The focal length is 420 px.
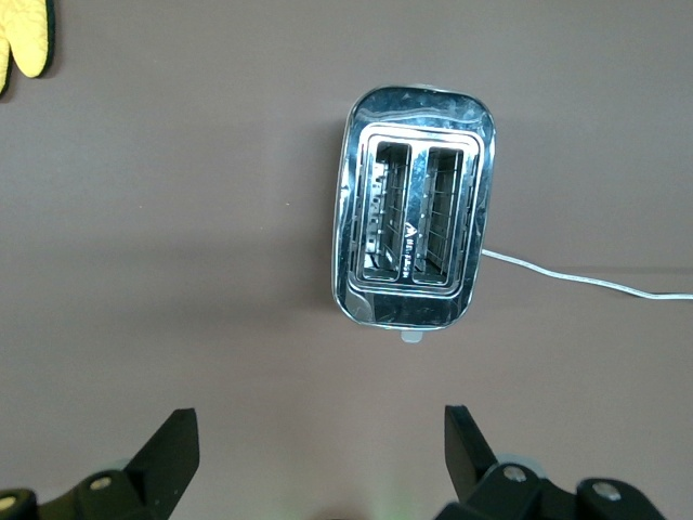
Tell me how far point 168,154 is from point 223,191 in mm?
91

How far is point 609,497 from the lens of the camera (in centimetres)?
9.3

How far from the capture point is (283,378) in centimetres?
65.0

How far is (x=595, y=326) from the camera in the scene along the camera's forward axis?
64.4cm

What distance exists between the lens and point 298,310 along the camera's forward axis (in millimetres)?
631

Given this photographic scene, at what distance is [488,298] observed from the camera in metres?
0.633

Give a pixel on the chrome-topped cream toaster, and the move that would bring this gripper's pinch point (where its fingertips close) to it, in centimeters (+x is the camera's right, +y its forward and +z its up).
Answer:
(413, 206), offset (7.5, 25.9, 11.6)

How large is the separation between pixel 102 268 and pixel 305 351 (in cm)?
32.4

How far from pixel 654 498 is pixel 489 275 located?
1.614 ft

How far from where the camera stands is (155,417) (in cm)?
65.7

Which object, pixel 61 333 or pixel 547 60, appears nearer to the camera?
pixel 547 60

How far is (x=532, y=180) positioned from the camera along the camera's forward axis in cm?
60.1

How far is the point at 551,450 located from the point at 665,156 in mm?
485

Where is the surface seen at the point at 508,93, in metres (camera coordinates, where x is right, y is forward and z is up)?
(0.221, 0.579, 0.234)

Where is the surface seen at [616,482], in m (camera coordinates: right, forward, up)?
(0.063, 0.098, -0.052)

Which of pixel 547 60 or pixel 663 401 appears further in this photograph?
pixel 663 401

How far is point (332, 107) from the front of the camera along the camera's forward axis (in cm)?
57.8

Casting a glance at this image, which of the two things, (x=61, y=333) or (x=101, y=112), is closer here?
(x=101, y=112)
